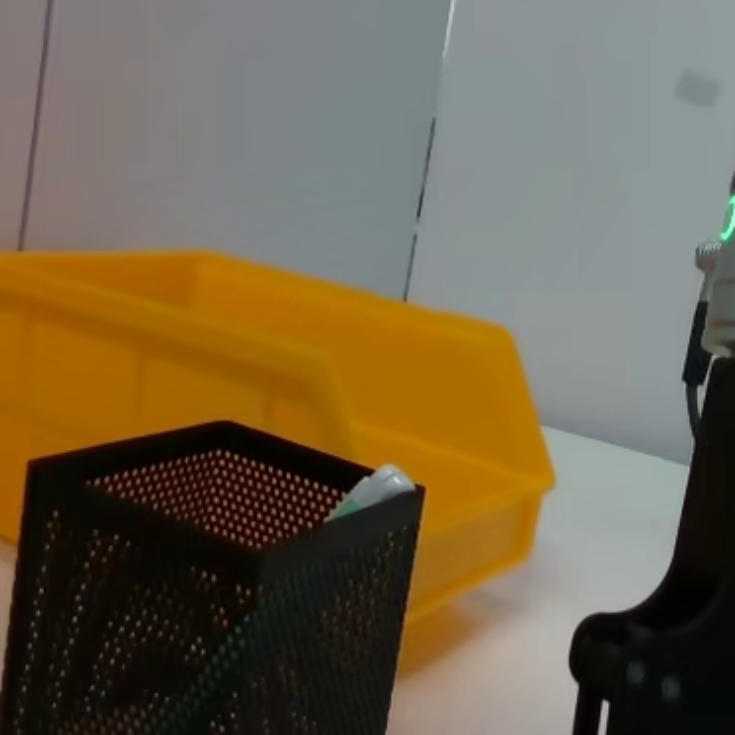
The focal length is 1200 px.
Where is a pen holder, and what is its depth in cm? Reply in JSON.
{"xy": [208, 597], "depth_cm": 27.1}
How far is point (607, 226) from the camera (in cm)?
89.8
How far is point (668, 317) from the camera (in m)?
0.885
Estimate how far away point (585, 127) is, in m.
0.900
